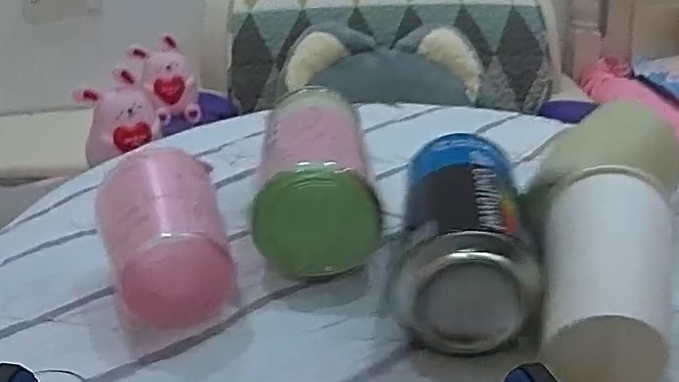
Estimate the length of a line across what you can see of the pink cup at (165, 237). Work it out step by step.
Real span ≈ 5.5 cm
Endpoints: (105, 252), (222, 223)
Span in the image = √((222 − 105)² + (252 − 223)²) = 121 px
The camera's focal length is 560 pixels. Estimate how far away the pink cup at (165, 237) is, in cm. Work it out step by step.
Distance = focal length × real span ÷ span in the image = 560 × 5.5 ÷ 121 = 25.5 cm
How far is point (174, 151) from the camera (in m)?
0.282
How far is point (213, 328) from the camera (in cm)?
25.0
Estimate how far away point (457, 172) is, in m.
0.249
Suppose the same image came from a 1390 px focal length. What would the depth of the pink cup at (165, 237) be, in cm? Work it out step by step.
Distance = focal length × real span ÷ span in the image = 1390 × 5.5 ÷ 121 = 63.2 cm
